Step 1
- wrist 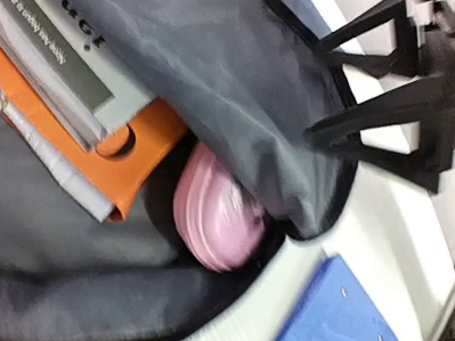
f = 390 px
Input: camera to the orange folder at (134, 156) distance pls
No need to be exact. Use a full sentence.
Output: From the viewpoint of this photo, the orange folder at (134, 156) is 252 mm away.
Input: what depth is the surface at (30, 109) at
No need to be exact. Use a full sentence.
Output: The distance between the camera and the surface at (30, 109) comes out to 219 mm.
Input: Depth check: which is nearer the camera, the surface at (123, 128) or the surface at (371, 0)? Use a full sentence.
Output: Comparing the surface at (123, 128) and the surface at (371, 0), the smaller distance from the camera belongs to the surface at (123, 128).
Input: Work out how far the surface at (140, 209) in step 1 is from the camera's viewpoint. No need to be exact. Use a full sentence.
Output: The range from the camera to the surface at (140, 209) in step 1 is 271 mm.
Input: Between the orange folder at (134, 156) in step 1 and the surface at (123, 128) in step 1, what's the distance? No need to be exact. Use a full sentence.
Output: The Euclidean distance from the orange folder at (134, 156) in step 1 to the surface at (123, 128) in step 1 measures 21 mm.
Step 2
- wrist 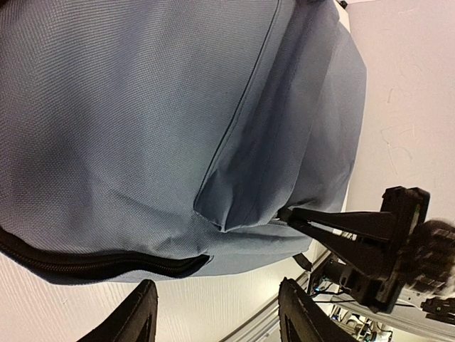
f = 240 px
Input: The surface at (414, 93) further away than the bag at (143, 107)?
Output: Yes.
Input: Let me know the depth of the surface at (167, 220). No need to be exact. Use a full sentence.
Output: In camera coordinates, the surface at (167, 220) has a depth of 156 mm.
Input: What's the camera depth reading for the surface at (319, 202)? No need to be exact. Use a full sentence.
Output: The surface at (319, 202) is at a depth of 222 mm.
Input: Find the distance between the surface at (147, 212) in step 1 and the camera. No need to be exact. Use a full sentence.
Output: By my estimate, the surface at (147, 212) in step 1 is 273 mm from the camera.
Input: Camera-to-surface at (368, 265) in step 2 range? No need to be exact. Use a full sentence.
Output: The estimated depth of the surface at (368, 265) in step 2 from the camera is 144 mm.
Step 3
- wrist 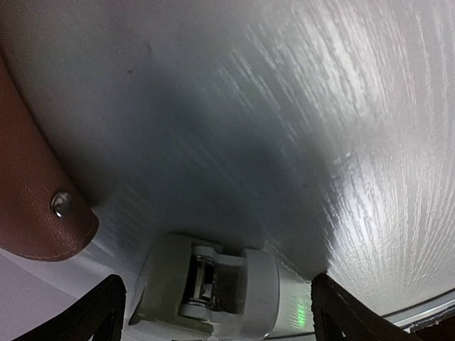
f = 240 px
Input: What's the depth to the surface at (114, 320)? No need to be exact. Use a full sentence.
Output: The z-distance from the camera to the surface at (114, 320) is 79 mm.
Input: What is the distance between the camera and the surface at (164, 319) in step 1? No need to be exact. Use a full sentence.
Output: In camera coordinates, the surface at (164, 319) in step 1 has a depth of 230 mm.
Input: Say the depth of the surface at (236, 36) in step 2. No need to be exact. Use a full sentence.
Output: The surface at (236, 36) in step 2 is at a depth of 148 mm.
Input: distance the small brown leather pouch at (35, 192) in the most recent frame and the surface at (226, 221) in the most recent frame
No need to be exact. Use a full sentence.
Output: The distance separating the small brown leather pouch at (35, 192) in the most recent frame and the surface at (226, 221) in the most recent frame is roughly 53 mm.
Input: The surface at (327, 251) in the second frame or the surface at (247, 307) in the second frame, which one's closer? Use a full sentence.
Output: Weighing the surface at (247, 307) in the second frame against the surface at (327, 251) in the second frame for camera distance, the nearer is the surface at (247, 307) in the second frame.
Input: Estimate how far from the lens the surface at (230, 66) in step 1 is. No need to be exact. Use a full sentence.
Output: Seen from the camera, the surface at (230, 66) in step 1 lies at a depth of 226 mm.
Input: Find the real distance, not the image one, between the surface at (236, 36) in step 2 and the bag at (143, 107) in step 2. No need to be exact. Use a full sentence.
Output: In the real scene, the surface at (236, 36) in step 2 and the bag at (143, 107) in step 2 are separated by 81 mm, point to point.
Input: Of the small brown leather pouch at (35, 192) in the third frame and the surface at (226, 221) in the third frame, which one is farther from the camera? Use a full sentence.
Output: Of the surface at (226, 221) in the third frame and the small brown leather pouch at (35, 192) in the third frame, the one farther from the camera is the surface at (226, 221) in the third frame.
